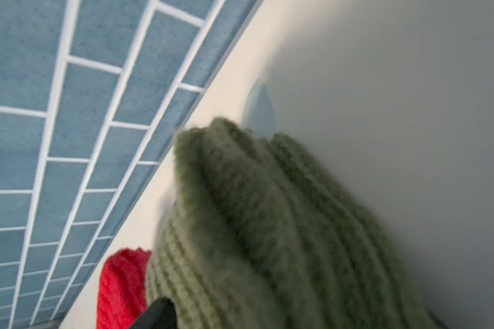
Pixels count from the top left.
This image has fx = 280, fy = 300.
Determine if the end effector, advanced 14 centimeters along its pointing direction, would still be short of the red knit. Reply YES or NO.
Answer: NO
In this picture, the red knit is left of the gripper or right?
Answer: left
